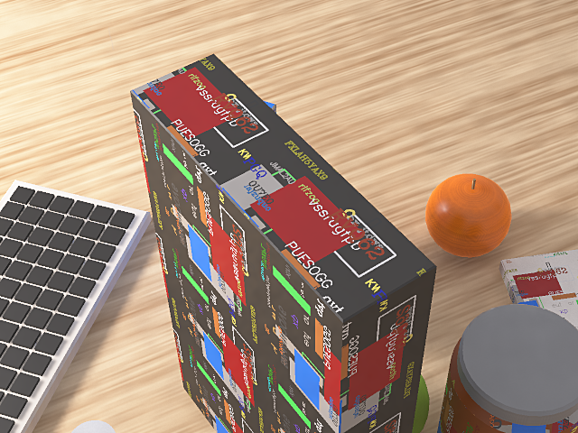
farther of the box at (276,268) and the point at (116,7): point at (116,7)
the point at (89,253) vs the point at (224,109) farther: point at (89,253)
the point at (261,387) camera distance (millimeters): 564
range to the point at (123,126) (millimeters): 933
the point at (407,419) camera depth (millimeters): 531
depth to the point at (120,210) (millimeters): 838
